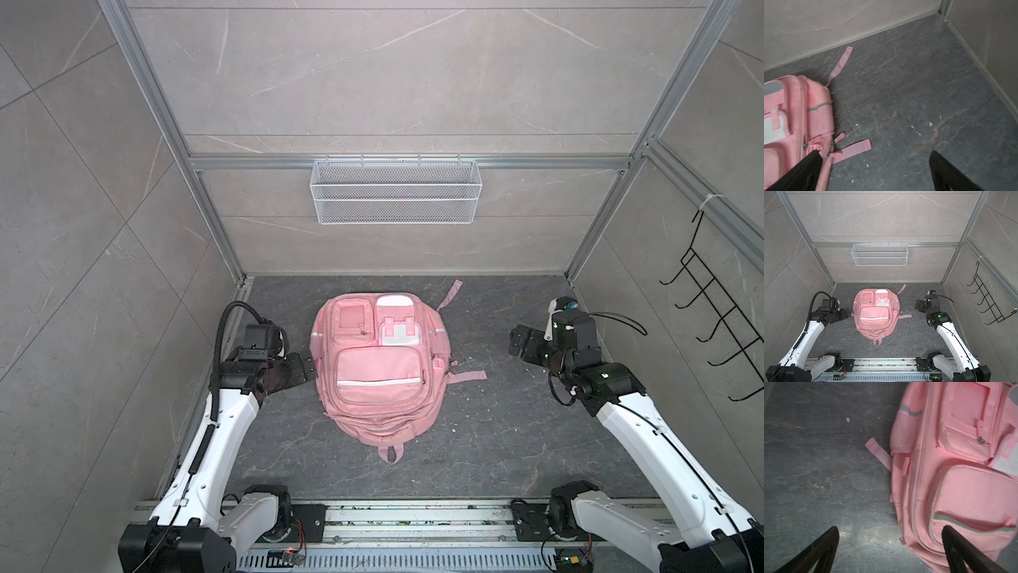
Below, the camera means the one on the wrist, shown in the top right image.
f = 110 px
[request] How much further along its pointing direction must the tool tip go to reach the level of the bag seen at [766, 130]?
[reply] Roughly 15.5 cm
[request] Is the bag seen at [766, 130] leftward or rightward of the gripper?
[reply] Left
